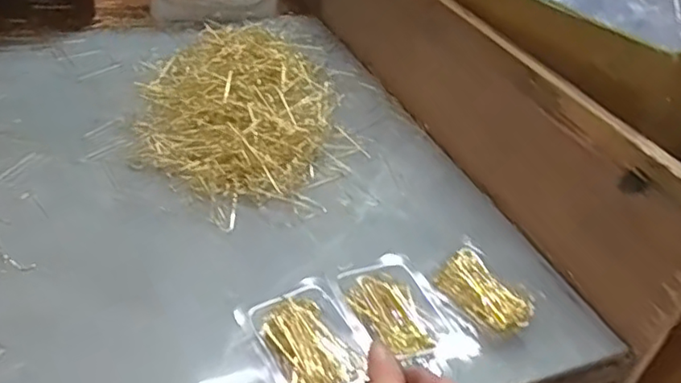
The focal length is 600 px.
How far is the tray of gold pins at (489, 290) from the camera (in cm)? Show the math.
Endpoints: (448, 258), (527, 326)
Physical span ≈ 7.9 cm
Span in pixels = sqrt((527 - 448)^2 + (326 - 258)^2) = 104 px
Distance from the camera = focal length * physical span / span in pixels = 600 * 7.9 / 104 = 45.6 cm
